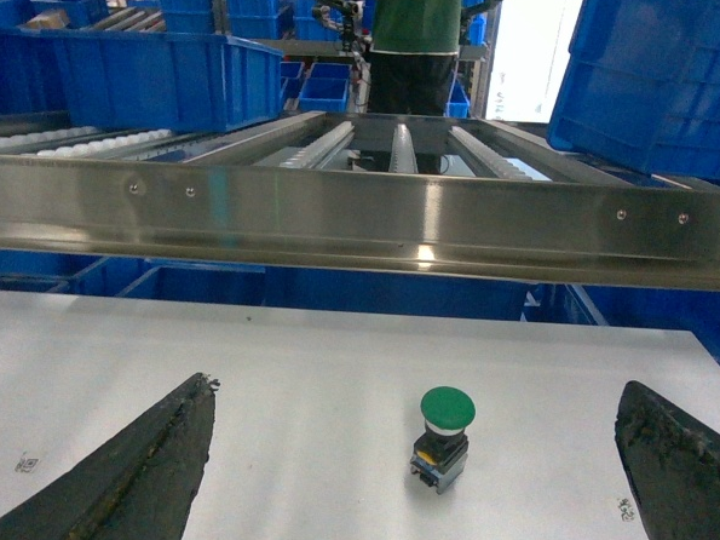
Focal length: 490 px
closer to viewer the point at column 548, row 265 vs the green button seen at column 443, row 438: The green button seen at column 443, row 438.
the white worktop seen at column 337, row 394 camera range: 45 cm.
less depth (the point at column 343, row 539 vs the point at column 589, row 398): The point at column 343, row 539.
